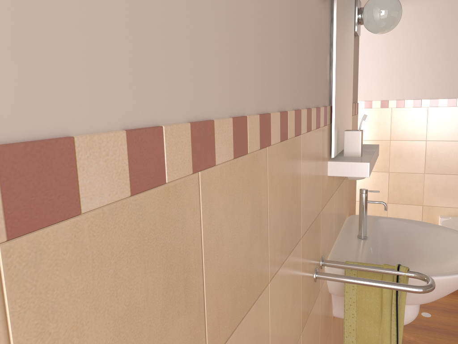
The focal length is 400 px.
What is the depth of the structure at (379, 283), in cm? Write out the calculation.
Edges: (316, 269), (435, 283)
Real span ≈ 36.0 cm
Apparent span = √((435 - 316)² + (283 - 269)²) = 120 px
Depth = focal length · real span / apparent span = 400 · 36.0 / 120 = 120.0 cm
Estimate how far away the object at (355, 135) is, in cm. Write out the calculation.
Edges: (364, 114), (359, 157)
Real span ≈ 15.4 cm
Apparent span = √((364 - 359)² + (157 - 114)²) = 43 px
Depth = focal length · real span / apparent span = 400 · 15.4 / 43 = 143.3 cm
